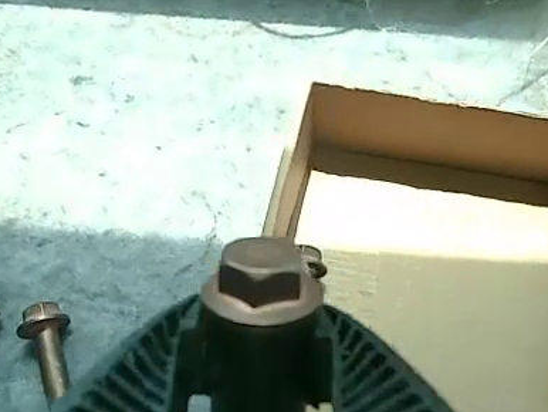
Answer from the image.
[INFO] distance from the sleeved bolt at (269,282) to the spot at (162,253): 7 in.
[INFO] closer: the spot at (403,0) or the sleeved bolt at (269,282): The sleeved bolt at (269,282).
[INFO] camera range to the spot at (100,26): 15 in.
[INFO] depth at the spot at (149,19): 15 in.
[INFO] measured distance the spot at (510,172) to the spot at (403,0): 5 in.
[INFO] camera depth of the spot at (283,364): 5 in.
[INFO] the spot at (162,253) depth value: 12 in.
